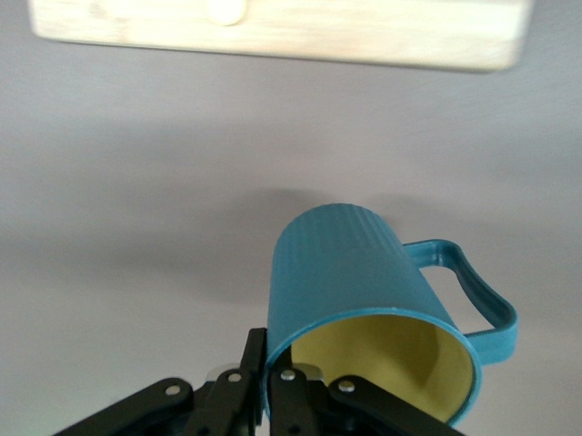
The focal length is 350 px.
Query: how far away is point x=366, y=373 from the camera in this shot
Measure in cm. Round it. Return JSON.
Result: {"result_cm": 18}
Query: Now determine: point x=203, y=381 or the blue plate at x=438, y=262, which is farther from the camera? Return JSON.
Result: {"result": null}
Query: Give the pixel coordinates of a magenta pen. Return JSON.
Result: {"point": null}
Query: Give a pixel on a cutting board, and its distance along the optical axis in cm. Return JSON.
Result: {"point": [282, 32], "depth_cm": 23}
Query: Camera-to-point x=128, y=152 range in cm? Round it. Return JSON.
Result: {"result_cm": 28}
